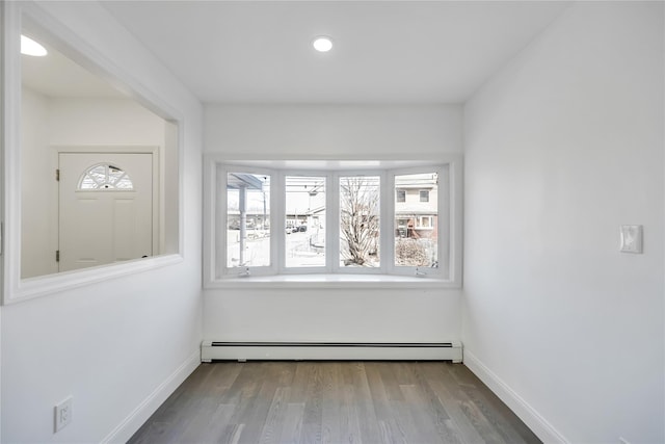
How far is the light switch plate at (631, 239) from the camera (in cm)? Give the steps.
Opposite edges: (632, 224), (632, 253)
Physical size ≈ 12.4 cm
Apparent size = 253 − 224 = 29 px
Focal length ≈ 300 px
Distance from the camera = focal length × physical size / apparent size = 300 × 12.4 / 29 = 128.3 cm
